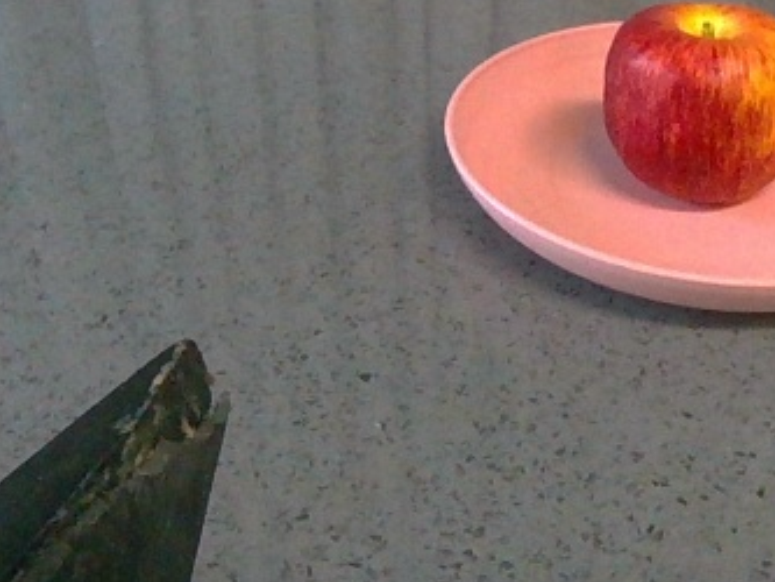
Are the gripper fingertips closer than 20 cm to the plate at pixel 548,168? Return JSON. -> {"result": false}
